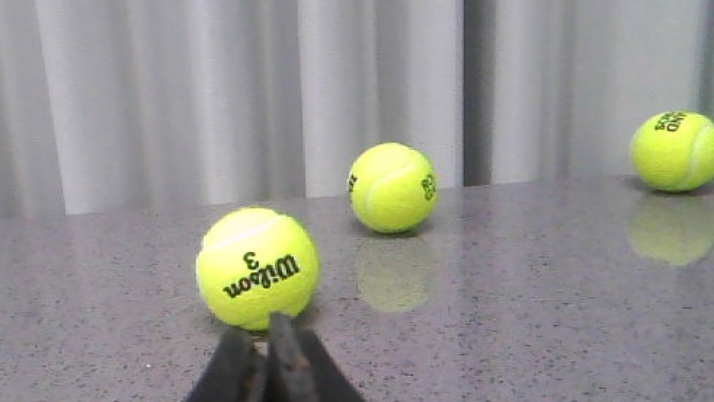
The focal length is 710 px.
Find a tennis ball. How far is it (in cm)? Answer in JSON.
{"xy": [256, 268], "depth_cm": 37.1}
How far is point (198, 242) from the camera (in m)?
0.570
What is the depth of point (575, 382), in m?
0.325
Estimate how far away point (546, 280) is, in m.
0.438
